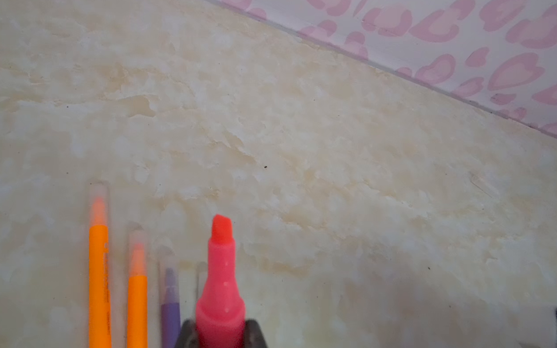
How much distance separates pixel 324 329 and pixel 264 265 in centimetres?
7.6

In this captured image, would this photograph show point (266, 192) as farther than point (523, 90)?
No

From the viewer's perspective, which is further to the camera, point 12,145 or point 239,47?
point 239,47

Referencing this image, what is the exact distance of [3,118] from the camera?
235 millimetres

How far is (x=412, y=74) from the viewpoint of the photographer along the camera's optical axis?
23.61 inches

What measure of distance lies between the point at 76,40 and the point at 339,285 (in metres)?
0.387

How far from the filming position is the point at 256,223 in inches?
12.17

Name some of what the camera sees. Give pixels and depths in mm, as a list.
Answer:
- pink-red pen [220, 271]: 79 mm

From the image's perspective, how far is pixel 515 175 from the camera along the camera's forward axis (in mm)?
556

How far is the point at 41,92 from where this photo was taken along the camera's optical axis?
0.262 meters

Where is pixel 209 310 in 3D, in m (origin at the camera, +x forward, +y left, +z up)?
(0.080, 0.019, -0.035)

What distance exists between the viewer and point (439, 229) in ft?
1.388

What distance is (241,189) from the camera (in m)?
0.319

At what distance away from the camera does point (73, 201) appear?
0.770ft

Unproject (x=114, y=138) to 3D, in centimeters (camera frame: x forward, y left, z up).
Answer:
(27.7, 16.8, 3.4)

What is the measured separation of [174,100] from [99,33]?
0.409ft

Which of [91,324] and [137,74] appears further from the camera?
[137,74]

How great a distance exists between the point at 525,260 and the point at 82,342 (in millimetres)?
533
